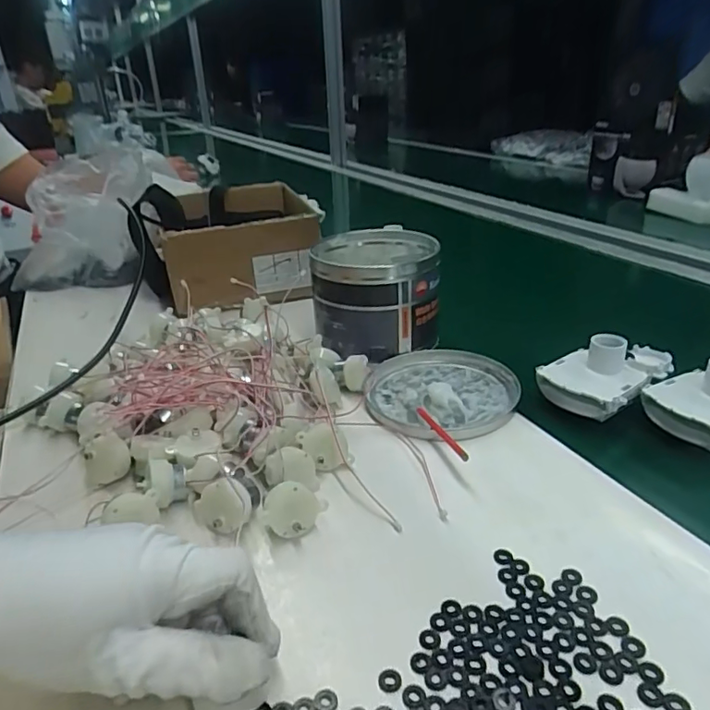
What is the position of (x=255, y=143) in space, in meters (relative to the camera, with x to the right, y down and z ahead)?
(-0.432, -0.917, 2.389)

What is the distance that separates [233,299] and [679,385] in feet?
1.540

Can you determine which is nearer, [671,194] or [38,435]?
[38,435]

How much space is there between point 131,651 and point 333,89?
2.186m

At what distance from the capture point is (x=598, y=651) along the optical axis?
0.870 feet

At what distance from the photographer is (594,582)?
298mm

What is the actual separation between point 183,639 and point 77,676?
1.55 inches

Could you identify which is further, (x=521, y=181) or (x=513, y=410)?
(x=521, y=181)

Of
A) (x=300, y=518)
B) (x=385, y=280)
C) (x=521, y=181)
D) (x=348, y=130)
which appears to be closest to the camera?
(x=300, y=518)

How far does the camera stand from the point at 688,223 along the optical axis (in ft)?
3.220

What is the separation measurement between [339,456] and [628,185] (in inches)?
40.50

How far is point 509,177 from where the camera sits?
180.5 centimetres

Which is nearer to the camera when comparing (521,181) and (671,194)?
(671,194)

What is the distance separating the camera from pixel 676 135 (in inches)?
41.78

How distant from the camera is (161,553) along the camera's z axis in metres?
0.236

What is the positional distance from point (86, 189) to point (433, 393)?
60.2cm

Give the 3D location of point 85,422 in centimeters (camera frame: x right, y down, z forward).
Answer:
(-20.8, 5.2, 42.4)

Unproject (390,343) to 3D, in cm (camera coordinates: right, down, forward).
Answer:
(3.3, -1.1, 51.4)

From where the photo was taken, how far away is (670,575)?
0.983ft

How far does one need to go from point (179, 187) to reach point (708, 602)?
776 millimetres

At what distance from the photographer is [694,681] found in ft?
0.812

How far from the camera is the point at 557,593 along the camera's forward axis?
294 mm

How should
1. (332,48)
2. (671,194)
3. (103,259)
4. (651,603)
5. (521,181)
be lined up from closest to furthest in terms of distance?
(651,603) < (103,259) < (671,194) < (521,181) < (332,48)
